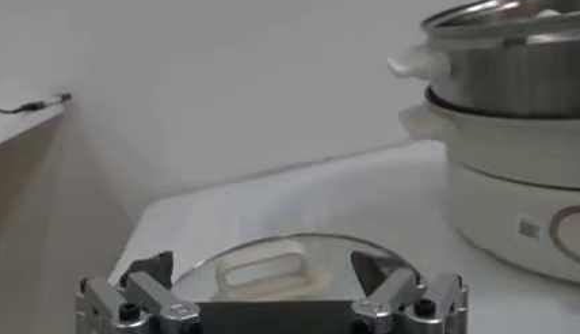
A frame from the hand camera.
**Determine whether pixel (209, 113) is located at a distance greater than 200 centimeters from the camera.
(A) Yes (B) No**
B

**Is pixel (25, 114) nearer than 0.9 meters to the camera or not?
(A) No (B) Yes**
B

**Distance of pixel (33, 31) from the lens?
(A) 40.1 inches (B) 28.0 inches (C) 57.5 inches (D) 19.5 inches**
B

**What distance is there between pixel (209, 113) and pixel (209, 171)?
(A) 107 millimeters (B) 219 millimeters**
A

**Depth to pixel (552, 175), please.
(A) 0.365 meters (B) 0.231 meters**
A

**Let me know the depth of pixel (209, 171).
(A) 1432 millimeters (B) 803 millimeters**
B

